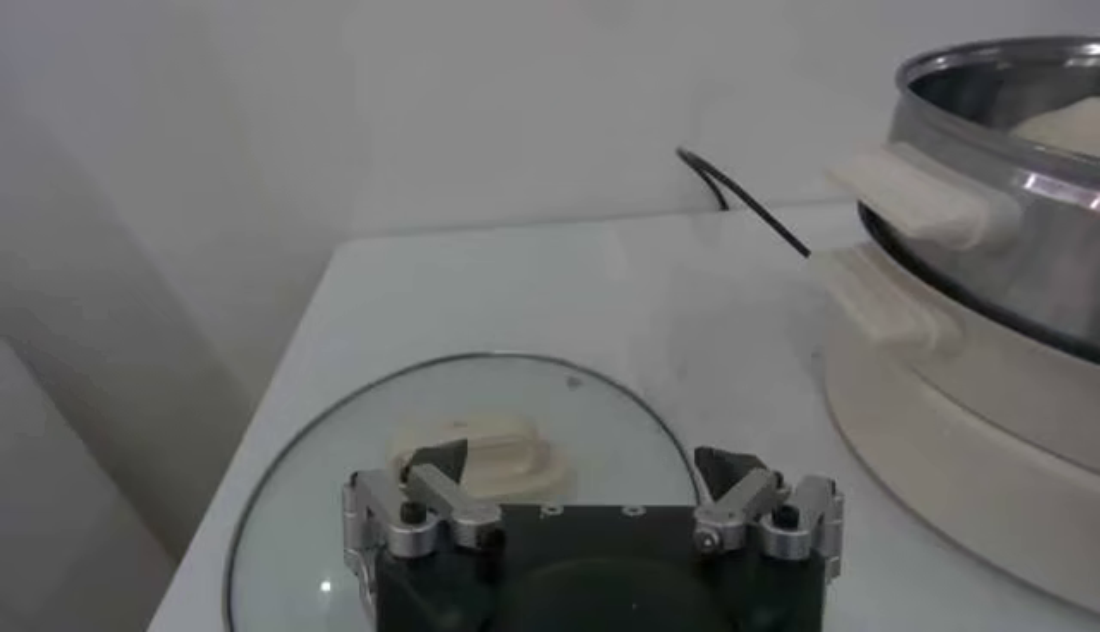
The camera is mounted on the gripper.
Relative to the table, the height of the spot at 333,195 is 5.1 cm.
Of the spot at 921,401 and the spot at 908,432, the spot at 921,401 is higher.
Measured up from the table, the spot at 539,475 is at 3.4 cm.
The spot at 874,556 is 0.0 cm above the table.
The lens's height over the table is 30.2 cm.
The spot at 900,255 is 14.6 cm above the table.
